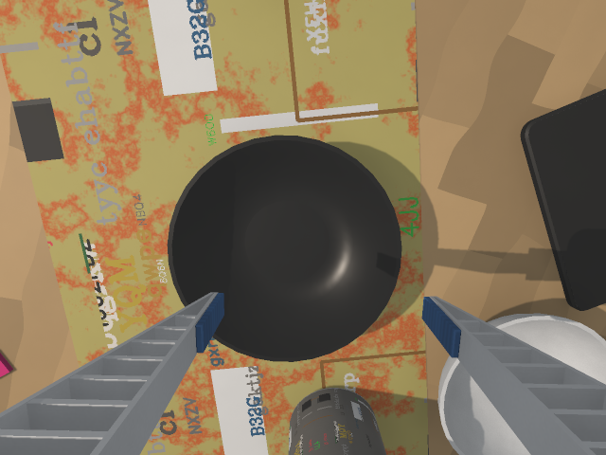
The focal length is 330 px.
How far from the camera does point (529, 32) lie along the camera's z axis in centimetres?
22.9

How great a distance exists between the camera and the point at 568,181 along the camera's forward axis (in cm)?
24.1

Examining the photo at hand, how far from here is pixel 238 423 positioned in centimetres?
28.5

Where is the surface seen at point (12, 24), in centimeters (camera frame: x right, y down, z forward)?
(-19.8, -13.8, 22.4)

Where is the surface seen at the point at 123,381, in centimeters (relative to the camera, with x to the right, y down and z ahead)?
(-4.4, 3.7, 8.0)

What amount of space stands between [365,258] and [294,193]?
0.07 meters

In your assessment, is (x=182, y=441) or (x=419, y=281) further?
(x=182, y=441)

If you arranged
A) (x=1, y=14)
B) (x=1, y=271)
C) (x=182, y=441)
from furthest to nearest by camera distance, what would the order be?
(x=182, y=441), (x=1, y=271), (x=1, y=14)

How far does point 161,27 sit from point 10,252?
20.5 cm

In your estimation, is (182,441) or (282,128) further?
(182,441)

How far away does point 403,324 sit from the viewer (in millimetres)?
269

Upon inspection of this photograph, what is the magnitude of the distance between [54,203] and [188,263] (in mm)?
118

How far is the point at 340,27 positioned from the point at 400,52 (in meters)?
0.04

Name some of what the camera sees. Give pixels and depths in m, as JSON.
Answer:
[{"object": "phone", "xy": [573, 192], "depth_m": 0.242}, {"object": "bowl", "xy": [286, 246], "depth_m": 0.251}]

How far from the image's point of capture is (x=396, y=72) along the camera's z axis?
0.763 ft

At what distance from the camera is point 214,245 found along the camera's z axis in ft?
0.79

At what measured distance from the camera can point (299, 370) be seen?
27.6cm

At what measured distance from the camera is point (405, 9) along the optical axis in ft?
0.74
